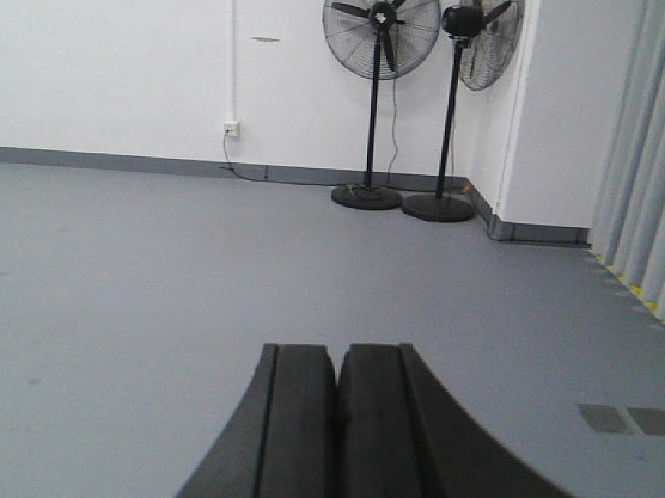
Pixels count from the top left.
<question>Measure the straight-line distance from the white wall at (98, 44) to point (508, 269).</question>
<answer>8.1 feet.</answer>
<question>What's the depth of the white wall at (98, 44) in this frame?</question>
<answer>10.6 feet.</answer>
<question>Camera distance of point (145, 265)?</question>
<answer>7.7 feet.</answer>
<question>For this image, determine the depth of point (632, 75).</question>
<answer>7.8 feet.</answer>
<question>How far back is point (644, 264) relative to point (181, 420), as seen by the camera?</question>
<answer>2.4 feet.</answer>
<question>Is point (508, 269) nearer to the camera than point (461, 165), or the other way round?</question>
<answer>Point (508, 269).</answer>
<question>Less than 20 feet from the camera: is that where point (134, 268) is? Answer yes or no.</question>
<answer>Yes.</answer>
